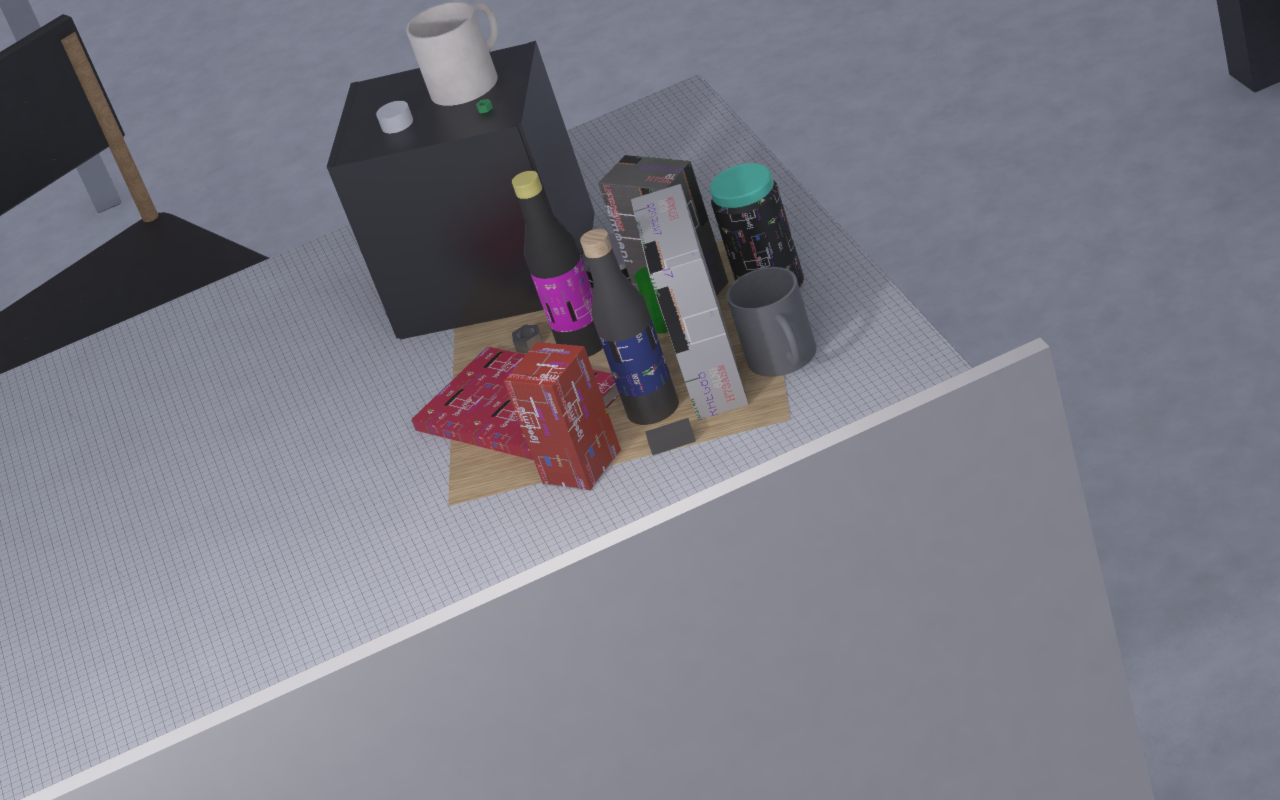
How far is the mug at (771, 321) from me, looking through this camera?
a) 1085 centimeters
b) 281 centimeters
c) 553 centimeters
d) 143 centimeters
b)

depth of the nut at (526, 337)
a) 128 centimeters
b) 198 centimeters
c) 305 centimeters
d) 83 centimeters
c)

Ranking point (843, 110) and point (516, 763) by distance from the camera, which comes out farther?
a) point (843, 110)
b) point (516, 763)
a)

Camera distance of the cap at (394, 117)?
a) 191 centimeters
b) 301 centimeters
b)

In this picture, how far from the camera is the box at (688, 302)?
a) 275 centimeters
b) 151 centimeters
a)

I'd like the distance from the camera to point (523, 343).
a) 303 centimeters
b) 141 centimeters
a)

